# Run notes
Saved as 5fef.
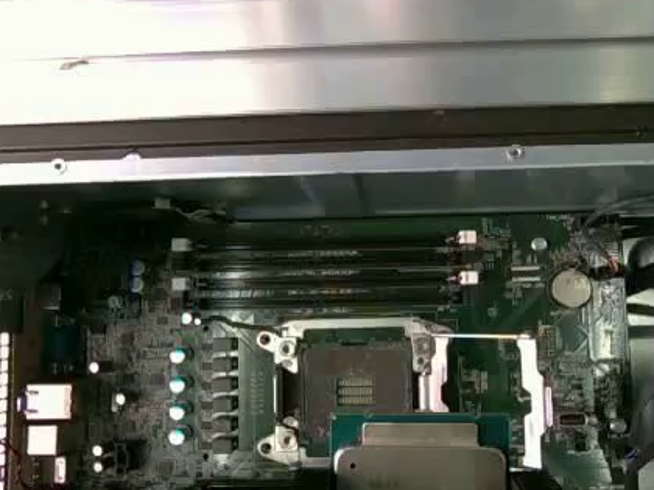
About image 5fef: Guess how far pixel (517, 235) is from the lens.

Depth: 322mm.

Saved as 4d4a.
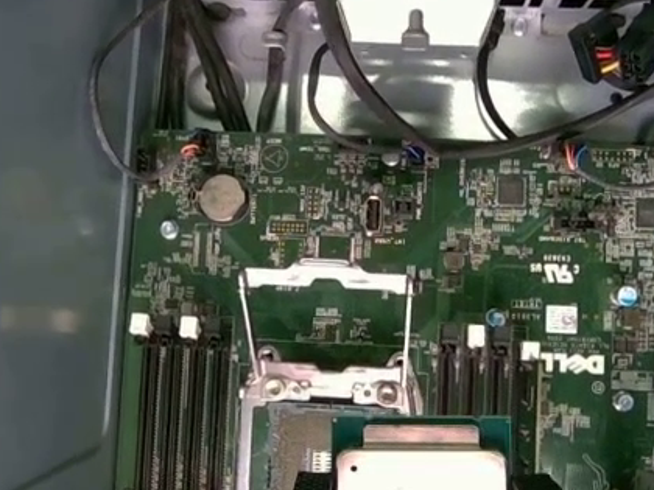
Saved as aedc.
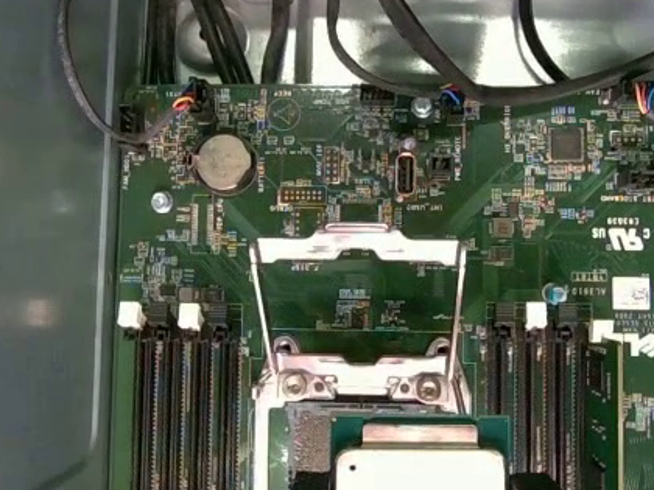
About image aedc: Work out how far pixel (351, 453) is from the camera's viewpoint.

Maybe 149mm.

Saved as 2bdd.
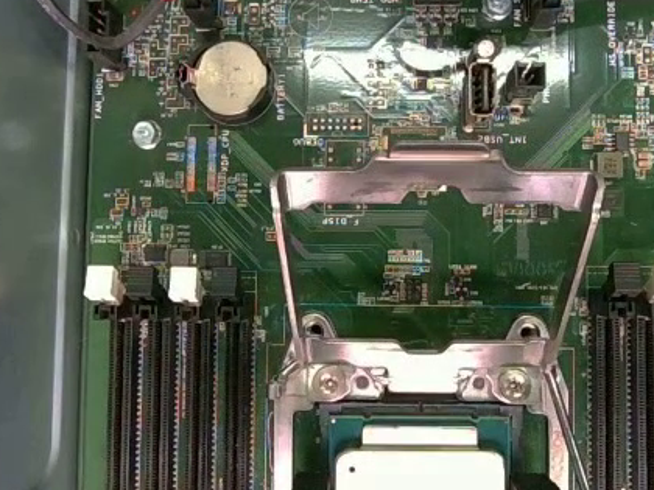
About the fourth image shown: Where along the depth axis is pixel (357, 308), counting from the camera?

The camera is 163mm from pixel (357, 308).

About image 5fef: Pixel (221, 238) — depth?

337mm or so.

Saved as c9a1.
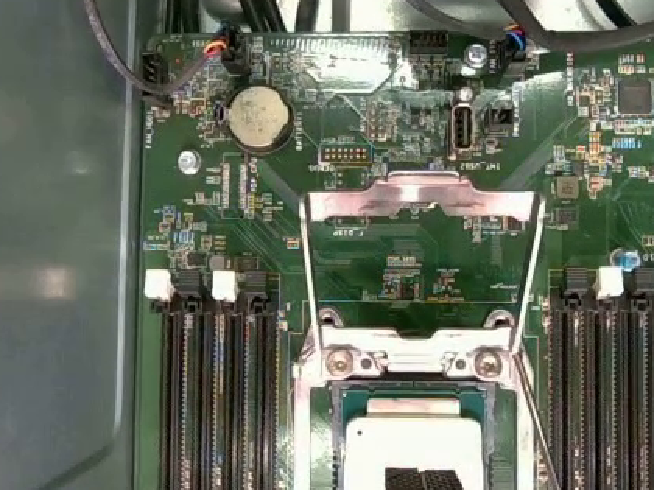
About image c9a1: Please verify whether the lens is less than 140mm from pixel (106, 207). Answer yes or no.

No

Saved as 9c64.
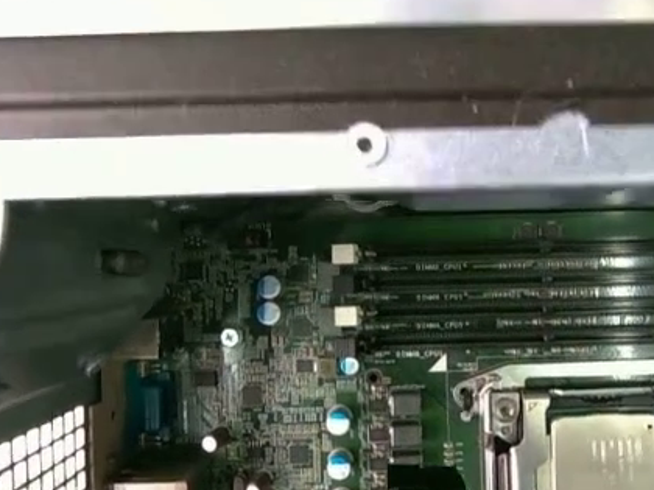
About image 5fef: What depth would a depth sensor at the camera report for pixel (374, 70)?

About 361mm from the camera.

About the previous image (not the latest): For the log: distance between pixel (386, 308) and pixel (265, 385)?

About 46mm apart.

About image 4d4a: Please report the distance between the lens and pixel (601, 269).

Roughly 250mm from the viewpoint.

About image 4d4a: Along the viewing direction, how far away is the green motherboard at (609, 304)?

Somewhere near 249mm.

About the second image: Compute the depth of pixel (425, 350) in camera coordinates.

Approximately 257mm.

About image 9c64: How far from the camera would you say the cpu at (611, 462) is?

The cpu at (611, 462) sits about 202mm away.

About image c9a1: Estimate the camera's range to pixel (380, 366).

It's about 193mm away.

